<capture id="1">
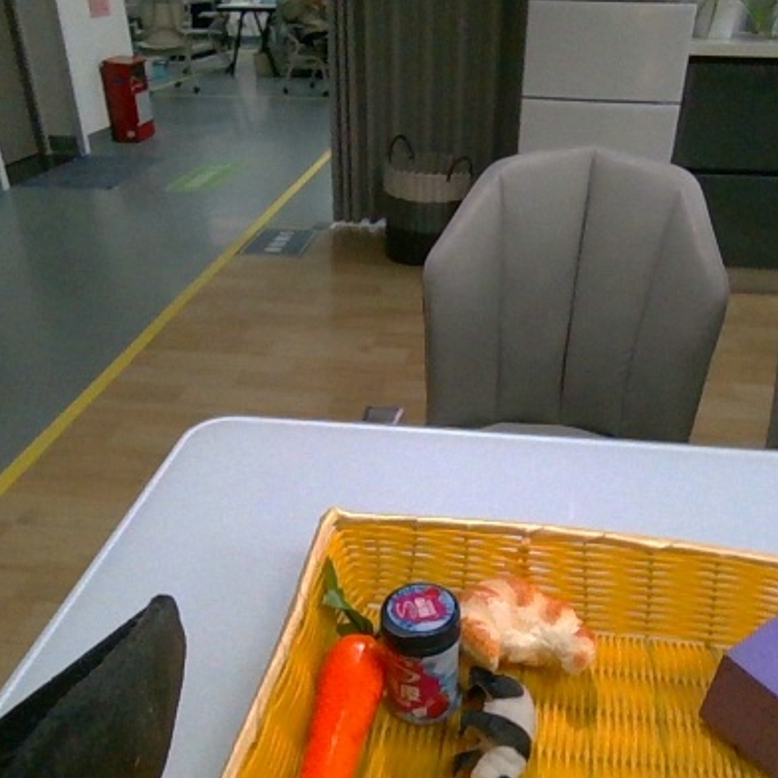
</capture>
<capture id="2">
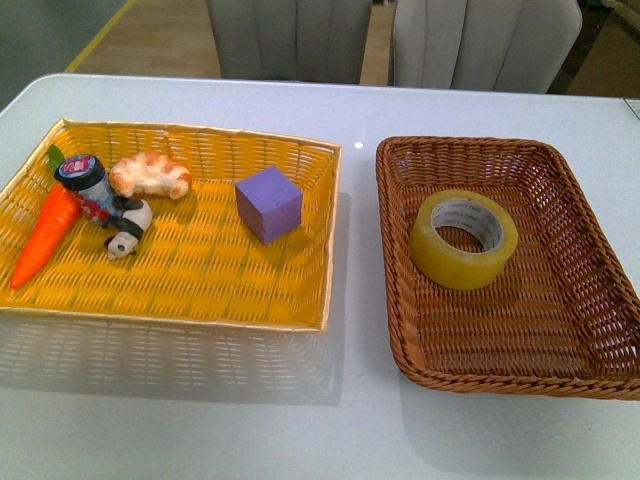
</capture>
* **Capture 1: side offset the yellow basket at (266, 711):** 9.2 centimetres to the left
